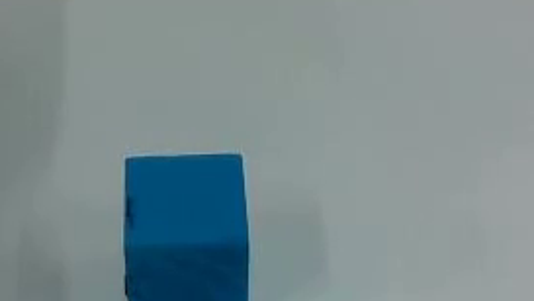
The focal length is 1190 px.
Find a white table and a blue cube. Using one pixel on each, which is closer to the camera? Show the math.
White table: pixel (489, 81), depth ≈ 56.9 cm
Blue cube: pixel (186, 237), depth ≈ 45.2 cm
Depths: 45.2 < 56.9
Closer to the camera: blue cube
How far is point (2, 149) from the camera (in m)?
0.56
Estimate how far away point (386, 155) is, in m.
0.54
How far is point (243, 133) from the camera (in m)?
0.56
